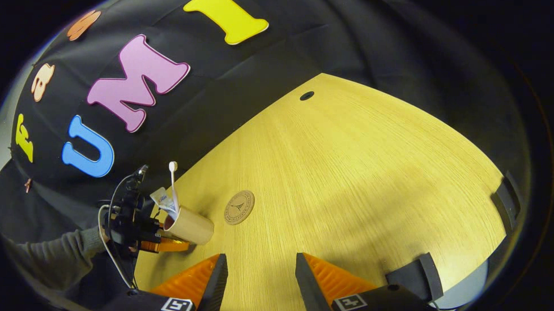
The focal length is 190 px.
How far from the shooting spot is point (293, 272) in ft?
0.653

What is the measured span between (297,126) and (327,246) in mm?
344

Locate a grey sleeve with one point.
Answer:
[52, 252]

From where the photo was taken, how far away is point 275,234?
271 millimetres

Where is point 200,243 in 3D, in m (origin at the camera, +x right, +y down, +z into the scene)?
(-0.174, 0.232, 0.347)

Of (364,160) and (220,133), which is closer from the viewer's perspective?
(364,160)

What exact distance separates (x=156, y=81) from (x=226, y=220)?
1.920 ft

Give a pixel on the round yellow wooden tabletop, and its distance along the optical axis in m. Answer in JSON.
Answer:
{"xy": [370, 195], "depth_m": 0.223}

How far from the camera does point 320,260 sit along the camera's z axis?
0.115 m

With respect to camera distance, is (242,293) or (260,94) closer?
(242,293)

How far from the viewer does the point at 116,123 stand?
51.3cm

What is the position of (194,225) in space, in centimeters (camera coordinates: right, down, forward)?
(-17.9, 17.2, 33.6)

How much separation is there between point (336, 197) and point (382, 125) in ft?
0.575

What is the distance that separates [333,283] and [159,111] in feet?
2.452

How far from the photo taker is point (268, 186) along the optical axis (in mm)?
372

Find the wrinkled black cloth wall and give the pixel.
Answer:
(341, 43)

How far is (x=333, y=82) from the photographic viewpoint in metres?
0.528

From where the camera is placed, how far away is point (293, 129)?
0.474 m

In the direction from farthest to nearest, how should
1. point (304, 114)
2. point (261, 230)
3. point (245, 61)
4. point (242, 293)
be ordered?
1. point (245, 61)
2. point (304, 114)
3. point (261, 230)
4. point (242, 293)

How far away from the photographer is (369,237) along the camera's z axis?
182mm
